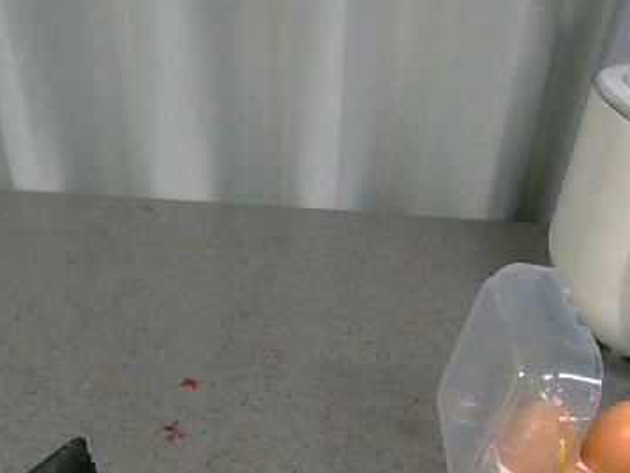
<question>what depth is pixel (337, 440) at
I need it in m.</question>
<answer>0.411 metres</answer>
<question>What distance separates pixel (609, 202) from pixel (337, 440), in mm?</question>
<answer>239 millimetres</answer>
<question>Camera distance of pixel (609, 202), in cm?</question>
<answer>47.0 centimetres</answer>
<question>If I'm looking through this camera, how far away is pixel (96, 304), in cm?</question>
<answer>53.9 centimetres</answer>
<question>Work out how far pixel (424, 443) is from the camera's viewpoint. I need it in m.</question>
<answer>0.413 metres</answer>
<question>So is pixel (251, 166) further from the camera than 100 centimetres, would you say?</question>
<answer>No</answer>
